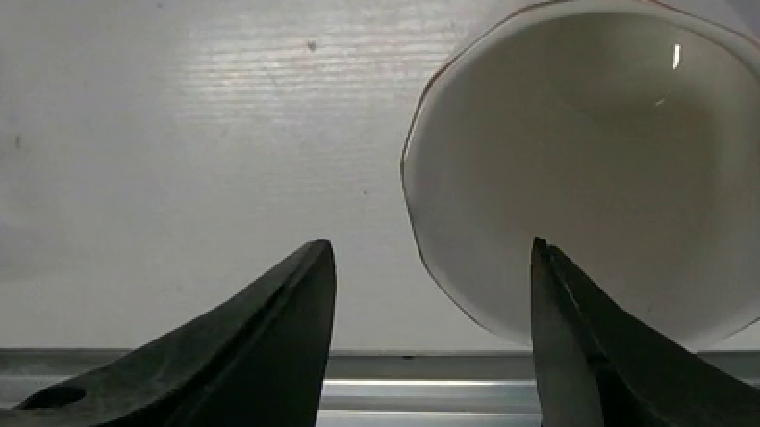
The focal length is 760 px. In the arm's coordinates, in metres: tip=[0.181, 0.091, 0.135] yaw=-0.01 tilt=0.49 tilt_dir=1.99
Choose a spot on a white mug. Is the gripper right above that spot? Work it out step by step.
White mug: at (614, 122)
Where the gripper would land: (448, 221)
Offset right in the image ≈ 0.032 m
Offset up in the image ≈ -0.014 m (measured in the arm's xy plane; from this camera angle, the point appears above the landing spot)
Image right, in the arm's axes = (cos(yaw), sin(yaw)) = (cos(-0.01), sin(-0.01)) = (1.000, -0.010)
Image up, in the arm's axes = (-sin(yaw), cos(yaw)) = (0.010, 1.000)
Move = offset right × image right + offset up × image up = 0.032 × (1.000, -0.010) + (-0.014) × (0.010, 1.000) = (0.032, -0.014) m
Goal = tip + move = (0.181, 0.091) + (0.032, -0.014) = (0.213, 0.077) m
Distance to move = √(0.032² + (-0.014)²) = 0.035 m
Lined up (within 0.02 m)? 0.035 ≥ 0.02, so no
